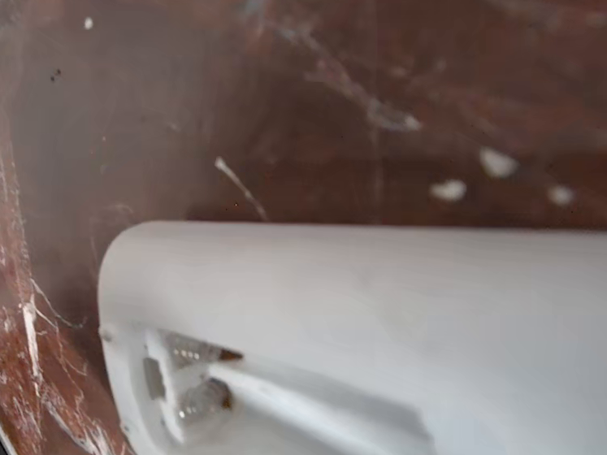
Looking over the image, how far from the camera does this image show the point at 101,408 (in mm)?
169

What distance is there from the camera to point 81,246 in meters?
0.150

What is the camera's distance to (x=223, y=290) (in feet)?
0.255

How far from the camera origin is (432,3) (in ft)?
0.243

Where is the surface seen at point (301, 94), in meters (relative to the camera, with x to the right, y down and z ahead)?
(-0.001, -0.018, 0.088)

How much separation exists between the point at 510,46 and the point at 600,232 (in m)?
0.020

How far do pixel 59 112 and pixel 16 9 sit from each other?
0.031 meters

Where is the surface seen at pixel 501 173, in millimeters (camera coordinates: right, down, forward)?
(20, -5, 75)

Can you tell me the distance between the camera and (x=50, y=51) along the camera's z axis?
0.438ft

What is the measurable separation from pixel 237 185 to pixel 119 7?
0.045 meters

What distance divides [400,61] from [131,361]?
0.061m

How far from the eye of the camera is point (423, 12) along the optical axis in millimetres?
75

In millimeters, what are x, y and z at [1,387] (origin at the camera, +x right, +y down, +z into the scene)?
(-160, 83, 263)

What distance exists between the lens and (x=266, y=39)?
0.294 ft

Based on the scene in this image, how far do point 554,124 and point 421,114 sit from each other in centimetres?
1.4

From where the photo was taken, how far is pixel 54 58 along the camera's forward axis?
132mm

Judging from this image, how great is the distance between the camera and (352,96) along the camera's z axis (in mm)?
84
